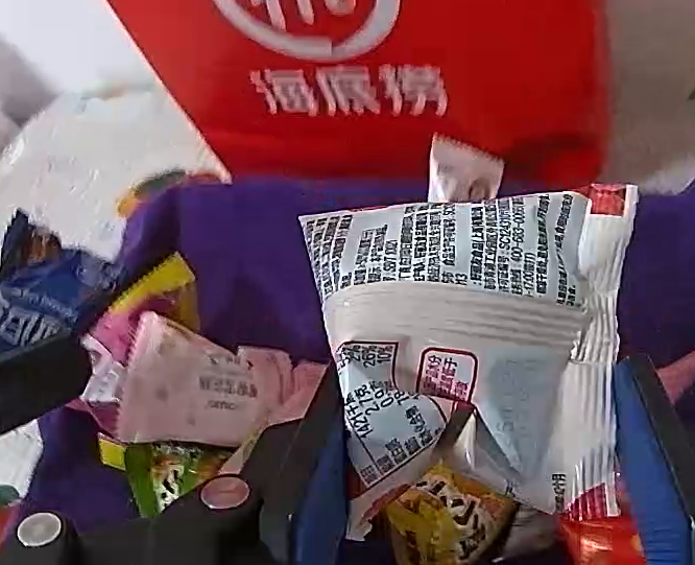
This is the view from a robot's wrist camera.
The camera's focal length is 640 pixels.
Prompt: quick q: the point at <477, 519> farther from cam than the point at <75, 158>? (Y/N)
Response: N

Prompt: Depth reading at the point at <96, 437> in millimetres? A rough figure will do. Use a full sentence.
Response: Seen from the camera, the point at <96, 437> lies at a depth of 285 millimetres.

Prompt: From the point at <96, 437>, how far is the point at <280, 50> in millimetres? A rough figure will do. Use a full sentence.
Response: The estimated distance from the point at <280, 50> to the point at <96, 437> is 197 millimetres.

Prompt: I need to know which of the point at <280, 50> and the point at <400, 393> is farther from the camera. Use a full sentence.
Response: Between the point at <280, 50> and the point at <400, 393>, the object deeper in the scene is the point at <280, 50>.

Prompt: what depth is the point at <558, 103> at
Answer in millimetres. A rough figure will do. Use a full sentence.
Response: In this image, the depth of the point at <558, 103> is roughly 254 millimetres.

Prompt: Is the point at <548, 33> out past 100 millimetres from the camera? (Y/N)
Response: Y

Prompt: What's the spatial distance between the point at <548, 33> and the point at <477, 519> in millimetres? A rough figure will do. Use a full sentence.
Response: The direct distance between the point at <548, 33> and the point at <477, 519> works out to 180 millimetres.

